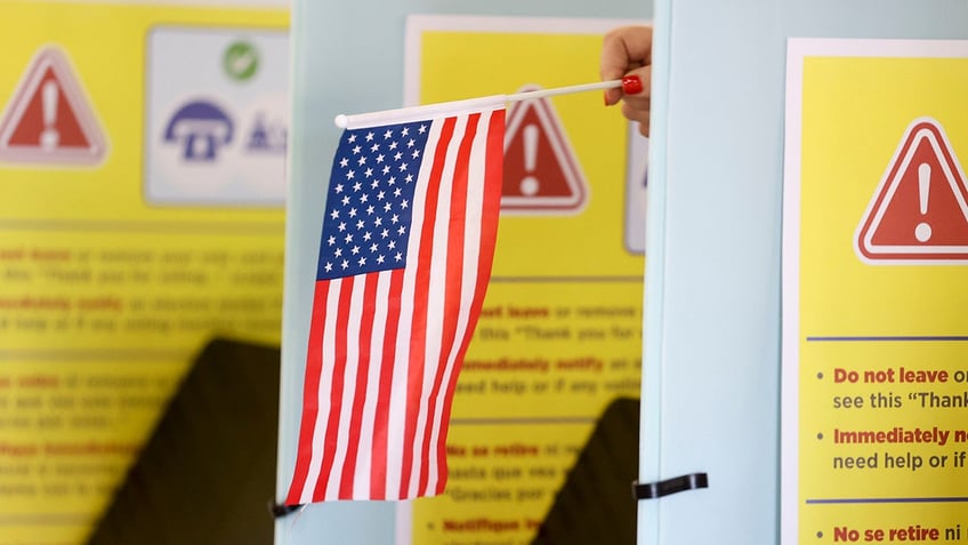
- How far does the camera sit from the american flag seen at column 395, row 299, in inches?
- 53.6 in
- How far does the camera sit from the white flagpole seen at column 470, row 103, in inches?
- 54.1 in
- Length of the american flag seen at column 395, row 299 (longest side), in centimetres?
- 29.3 cm
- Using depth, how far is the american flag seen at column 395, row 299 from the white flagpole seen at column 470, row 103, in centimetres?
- 15.8 cm
